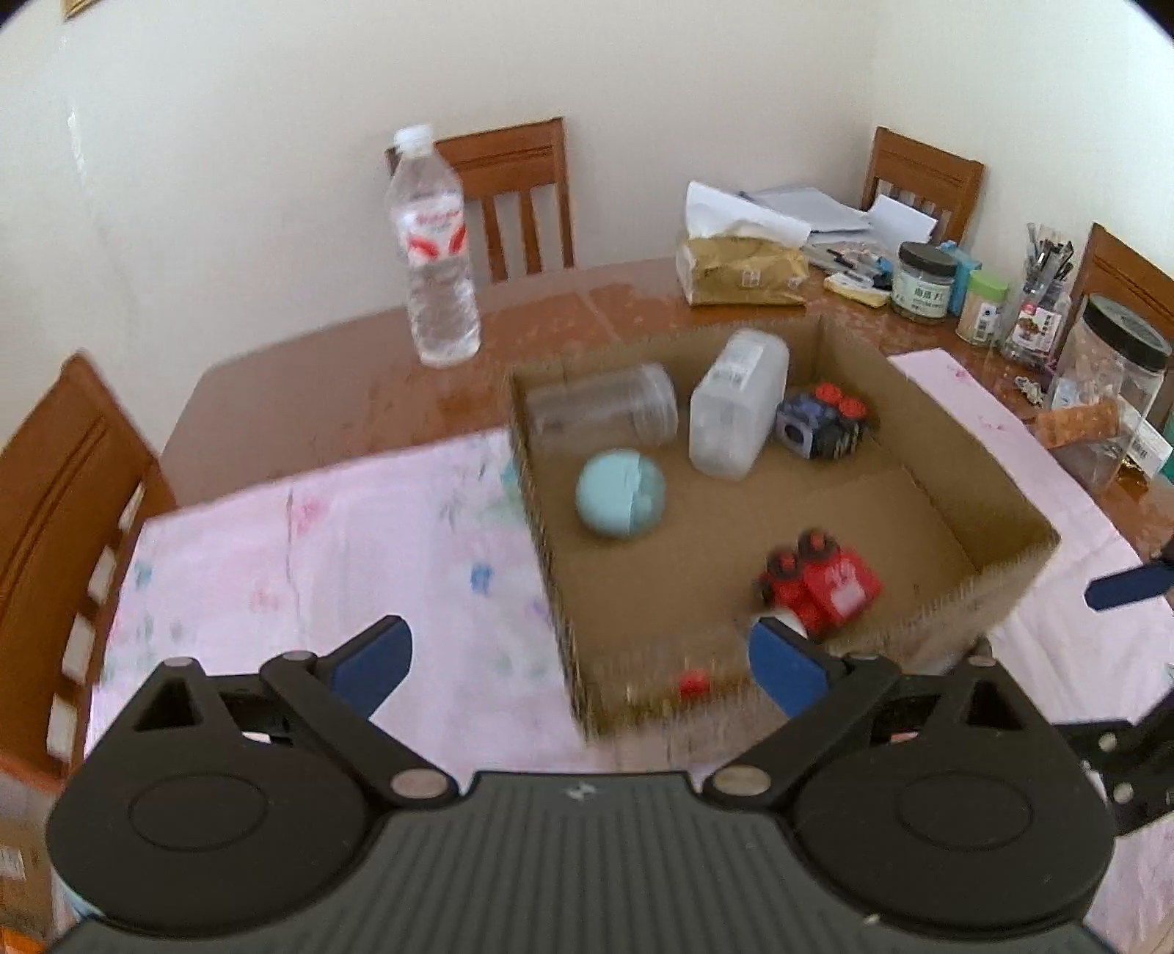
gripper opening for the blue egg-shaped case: 5 cm.
